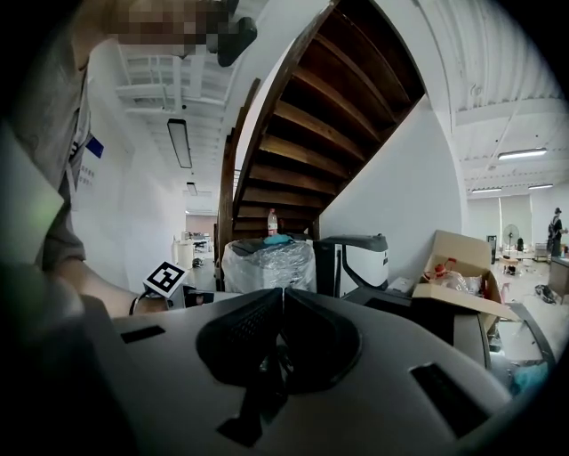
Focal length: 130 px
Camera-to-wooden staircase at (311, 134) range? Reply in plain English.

0.9 meters.

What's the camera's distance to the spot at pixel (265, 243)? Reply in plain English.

That's 0.8 meters.

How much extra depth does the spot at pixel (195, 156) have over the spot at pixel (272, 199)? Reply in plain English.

0.7 meters behind.

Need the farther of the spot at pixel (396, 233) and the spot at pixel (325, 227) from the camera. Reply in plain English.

The spot at pixel (325, 227) is deeper.

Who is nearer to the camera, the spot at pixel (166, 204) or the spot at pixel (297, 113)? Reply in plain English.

The spot at pixel (297, 113).

